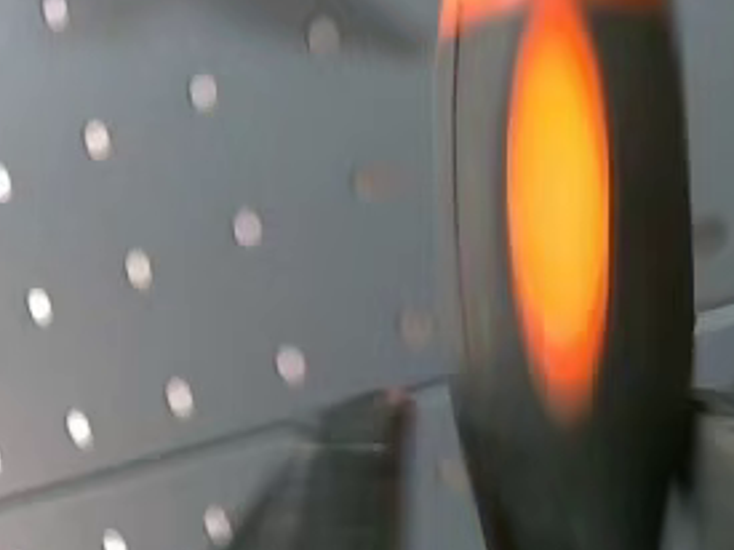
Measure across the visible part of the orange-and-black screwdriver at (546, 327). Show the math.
True size ≈ 2.2 cm
Opposite edges: (458, 332), (693, 321)
Apparent size = √((693 − 458)² + (332 − 321)²) = 235 px
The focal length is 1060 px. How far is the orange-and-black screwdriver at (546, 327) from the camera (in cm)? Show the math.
Depth = focal length × true size / apparent size = 1060 × 2.2 / 235 = 9.9 cm
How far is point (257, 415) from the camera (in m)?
0.190
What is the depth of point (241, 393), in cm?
19.1
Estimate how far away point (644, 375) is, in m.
0.097
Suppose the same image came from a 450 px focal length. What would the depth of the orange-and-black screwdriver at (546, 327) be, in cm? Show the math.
Depth = focal length × true size / apparent size = 450 × 2.2 / 235 = 4.2 cm
